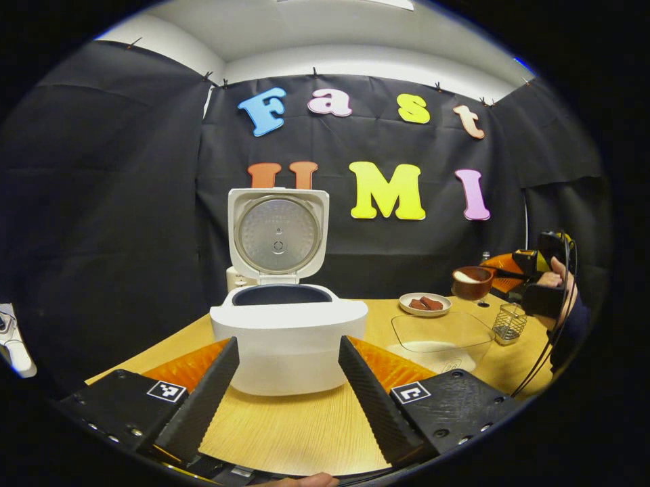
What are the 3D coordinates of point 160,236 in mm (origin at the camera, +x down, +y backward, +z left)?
(-35, -647, 620)

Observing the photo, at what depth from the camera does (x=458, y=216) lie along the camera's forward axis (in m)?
0.84

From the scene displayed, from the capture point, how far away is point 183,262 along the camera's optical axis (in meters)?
0.75

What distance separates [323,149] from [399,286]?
745 mm

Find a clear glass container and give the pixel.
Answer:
(440,335)

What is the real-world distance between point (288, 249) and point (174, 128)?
828 millimetres

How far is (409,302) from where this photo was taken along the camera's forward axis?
69.6cm

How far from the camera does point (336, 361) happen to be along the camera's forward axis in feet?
0.82

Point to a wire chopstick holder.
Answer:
[508, 323]

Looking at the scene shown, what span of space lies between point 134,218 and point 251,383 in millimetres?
730

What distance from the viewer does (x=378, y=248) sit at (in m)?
0.88

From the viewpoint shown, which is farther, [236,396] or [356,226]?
[356,226]

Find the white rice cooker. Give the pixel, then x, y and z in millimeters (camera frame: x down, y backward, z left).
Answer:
(288,337), at (121, -220, 38)

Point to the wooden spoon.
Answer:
(471, 281)

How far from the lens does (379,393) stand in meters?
0.07

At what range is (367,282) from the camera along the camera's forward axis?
2.901 feet

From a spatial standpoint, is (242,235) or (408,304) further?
(408,304)

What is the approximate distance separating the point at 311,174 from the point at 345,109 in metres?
0.42

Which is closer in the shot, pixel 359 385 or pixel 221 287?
pixel 359 385

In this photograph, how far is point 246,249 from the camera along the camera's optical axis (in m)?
0.45

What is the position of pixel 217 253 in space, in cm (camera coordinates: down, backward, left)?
(5.1, -86.1, 47.0)
